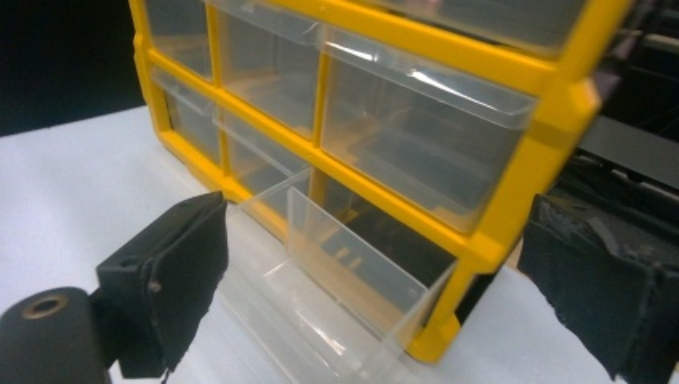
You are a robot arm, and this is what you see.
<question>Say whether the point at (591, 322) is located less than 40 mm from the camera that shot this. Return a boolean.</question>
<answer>False</answer>
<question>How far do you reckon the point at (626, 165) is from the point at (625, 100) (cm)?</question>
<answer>25.2 cm.</answer>
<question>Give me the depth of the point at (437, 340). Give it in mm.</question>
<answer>222 mm.</answer>
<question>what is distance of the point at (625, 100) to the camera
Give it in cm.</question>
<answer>120.1 cm.</answer>
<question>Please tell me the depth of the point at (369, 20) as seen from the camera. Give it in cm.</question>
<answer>16.9 cm.</answer>
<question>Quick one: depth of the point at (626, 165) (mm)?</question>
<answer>1289 mm.</answer>
